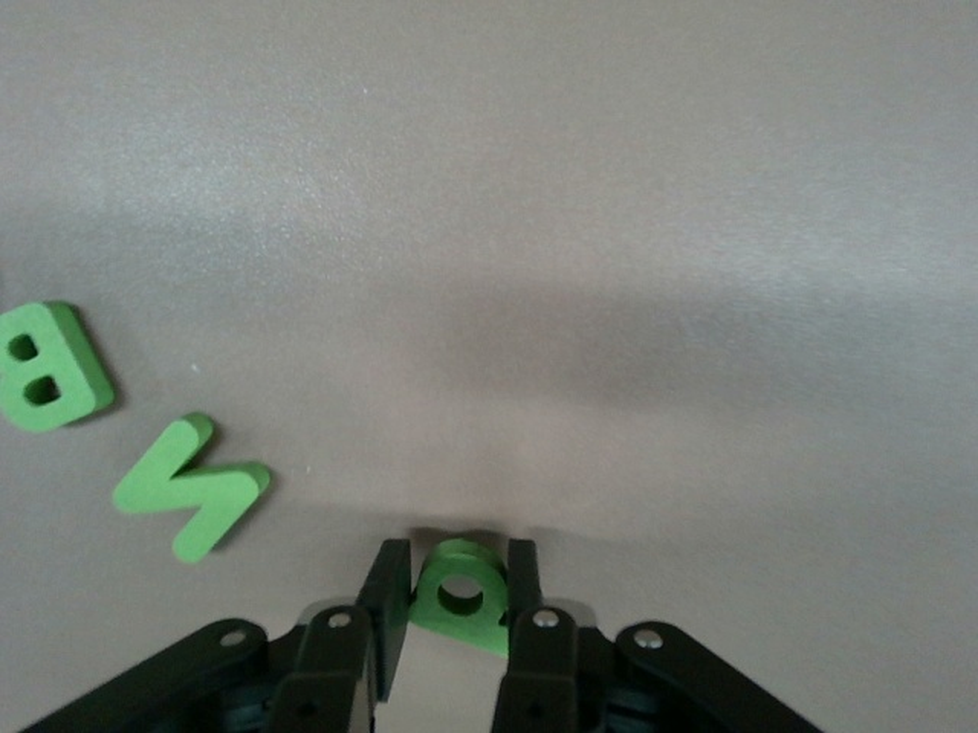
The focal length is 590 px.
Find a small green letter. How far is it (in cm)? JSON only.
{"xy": [55, 382], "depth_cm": 16.0}
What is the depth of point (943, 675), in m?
0.17
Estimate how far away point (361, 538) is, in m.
0.17
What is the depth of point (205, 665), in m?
0.10
